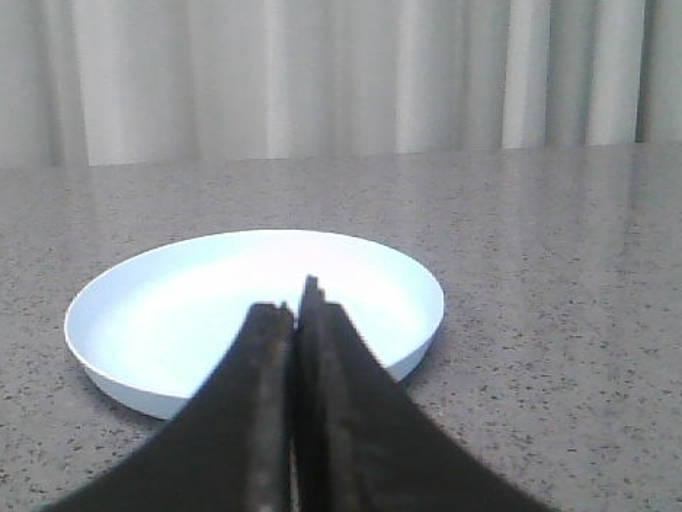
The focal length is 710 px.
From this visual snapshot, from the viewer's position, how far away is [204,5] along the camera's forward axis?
2.182ft

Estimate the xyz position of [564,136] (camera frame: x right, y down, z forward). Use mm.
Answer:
(231, -125, 746)

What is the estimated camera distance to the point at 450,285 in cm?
42.0

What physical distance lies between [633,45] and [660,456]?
541 millimetres

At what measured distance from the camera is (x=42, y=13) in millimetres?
661

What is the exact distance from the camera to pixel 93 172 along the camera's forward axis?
0.68 m

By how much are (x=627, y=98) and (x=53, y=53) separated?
0.57 metres

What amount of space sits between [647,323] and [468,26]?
0.42 meters

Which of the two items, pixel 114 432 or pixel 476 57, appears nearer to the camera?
pixel 114 432

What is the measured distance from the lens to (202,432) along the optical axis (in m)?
0.07

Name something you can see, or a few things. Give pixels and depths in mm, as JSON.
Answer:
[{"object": "whole plate", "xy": [197, 312], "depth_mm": 392}]

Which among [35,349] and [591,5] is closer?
[35,349]

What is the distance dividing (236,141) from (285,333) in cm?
62.8

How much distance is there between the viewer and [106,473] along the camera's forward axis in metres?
0.07

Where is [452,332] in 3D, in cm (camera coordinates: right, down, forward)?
(5.6, 3.8, 36.6)

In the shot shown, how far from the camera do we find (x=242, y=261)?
0.44 metres

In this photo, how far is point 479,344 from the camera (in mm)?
355

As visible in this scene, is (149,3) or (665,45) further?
(665,45)
